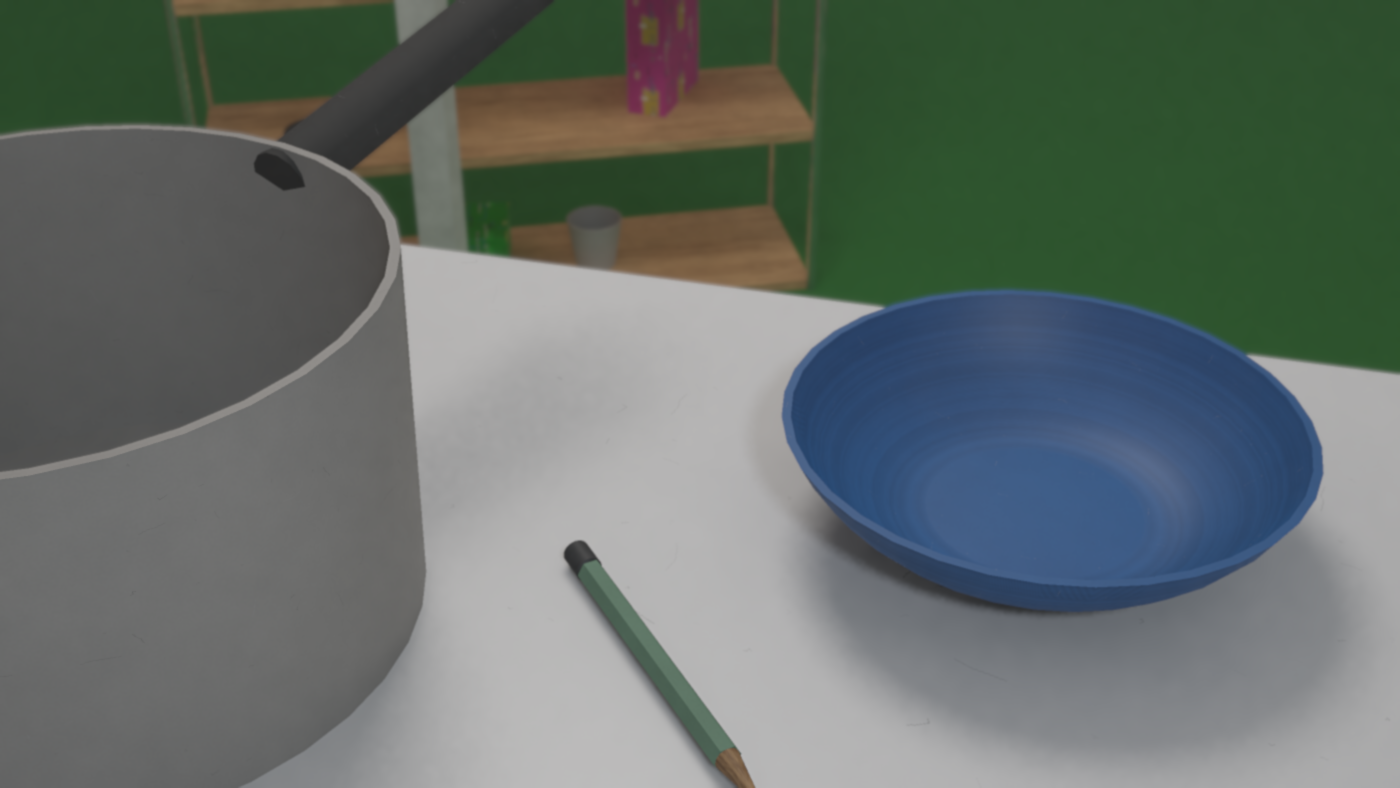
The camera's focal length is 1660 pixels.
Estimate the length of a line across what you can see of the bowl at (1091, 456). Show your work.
True size ≈ 16.3 cm
Endpoints: (781, 416), (1319, 487)
Apparent size = sqrt((1319 - 781)^2 + (487 - 416)^2) = 543 px
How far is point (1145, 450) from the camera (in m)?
0.567
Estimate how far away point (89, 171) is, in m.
0.537
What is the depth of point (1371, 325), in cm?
246.7
